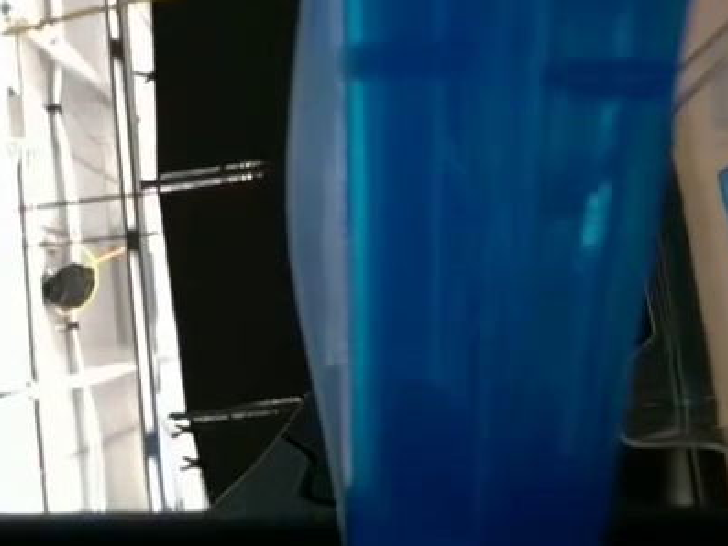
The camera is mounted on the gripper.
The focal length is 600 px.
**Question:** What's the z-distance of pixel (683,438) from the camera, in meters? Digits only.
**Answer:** 0.476

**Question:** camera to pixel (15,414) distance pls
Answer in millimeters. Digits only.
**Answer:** 3352

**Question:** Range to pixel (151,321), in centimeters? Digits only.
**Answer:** 423.9

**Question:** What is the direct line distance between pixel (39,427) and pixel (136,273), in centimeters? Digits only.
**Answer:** 128.7

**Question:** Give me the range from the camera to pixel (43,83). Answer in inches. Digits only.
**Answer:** 153.0

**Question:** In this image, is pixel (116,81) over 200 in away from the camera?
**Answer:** no

